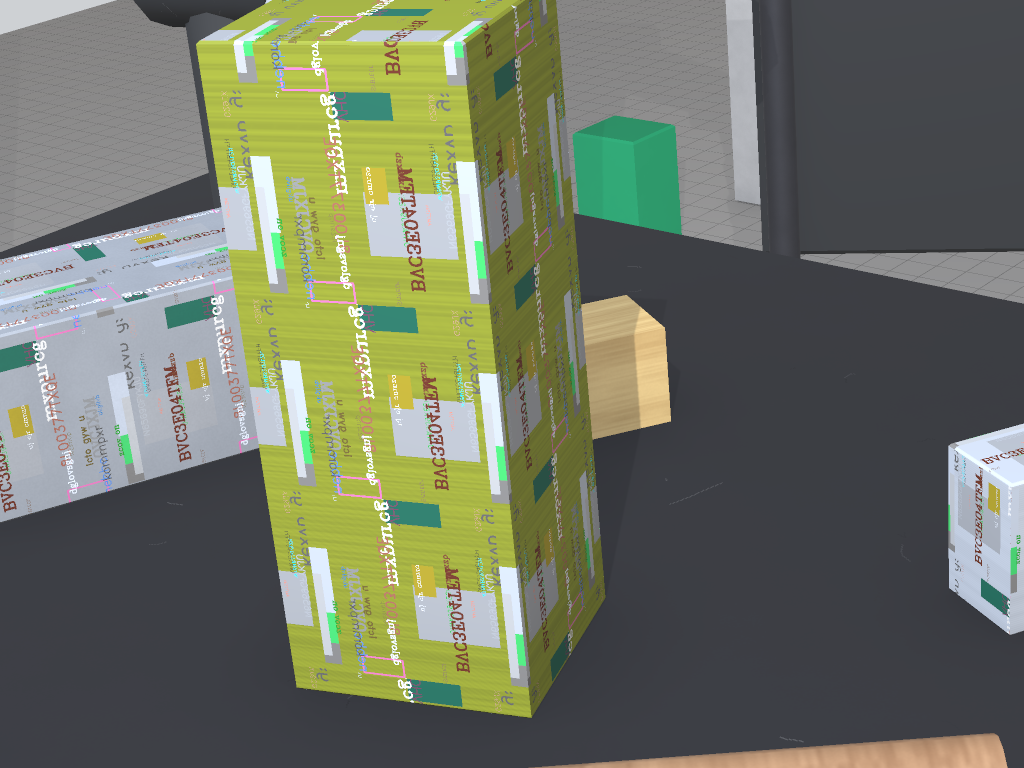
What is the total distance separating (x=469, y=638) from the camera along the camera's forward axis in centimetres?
56.6

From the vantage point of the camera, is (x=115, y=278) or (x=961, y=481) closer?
(x=961, y=481)

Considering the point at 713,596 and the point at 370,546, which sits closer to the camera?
the point at 370,546

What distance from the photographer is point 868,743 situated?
1.655ft

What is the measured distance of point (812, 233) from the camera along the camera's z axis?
181.8 cm

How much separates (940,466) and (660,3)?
454.5 cm

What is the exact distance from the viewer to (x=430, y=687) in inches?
22.76

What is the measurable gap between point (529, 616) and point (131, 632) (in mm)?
145

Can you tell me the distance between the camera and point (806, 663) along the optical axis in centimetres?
58.4

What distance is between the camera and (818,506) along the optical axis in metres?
0.671

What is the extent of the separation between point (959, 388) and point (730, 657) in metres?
0.199

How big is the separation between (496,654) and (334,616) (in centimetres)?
5.0

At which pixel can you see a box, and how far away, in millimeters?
[412, 339], 532 millimeters

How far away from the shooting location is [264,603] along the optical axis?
645mm

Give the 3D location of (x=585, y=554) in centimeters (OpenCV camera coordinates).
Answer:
(2.2, 5.1, 60.6)

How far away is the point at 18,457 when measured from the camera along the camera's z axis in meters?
0.708

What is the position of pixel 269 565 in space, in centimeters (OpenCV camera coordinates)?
(-8.0, 6.0, 66.8)

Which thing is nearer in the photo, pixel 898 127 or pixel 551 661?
pixel 551 661
